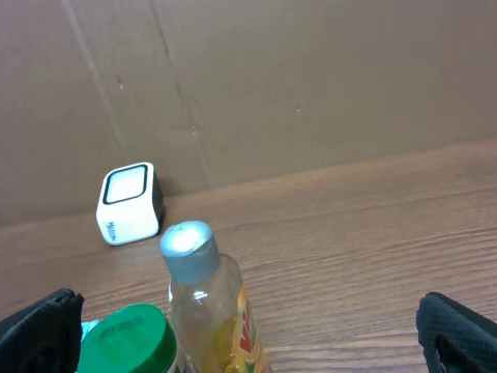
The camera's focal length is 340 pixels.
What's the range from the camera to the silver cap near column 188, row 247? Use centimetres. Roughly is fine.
Roughly 18 cm.
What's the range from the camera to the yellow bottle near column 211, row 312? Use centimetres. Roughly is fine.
Roughly 19 cm.
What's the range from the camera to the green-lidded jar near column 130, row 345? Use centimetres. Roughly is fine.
Roughly 23 cm.
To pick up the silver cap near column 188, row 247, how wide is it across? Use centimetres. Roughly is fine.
It's about 3 cm across.
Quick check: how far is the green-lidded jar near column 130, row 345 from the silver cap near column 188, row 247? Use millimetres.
Around 106 mm, point to point.
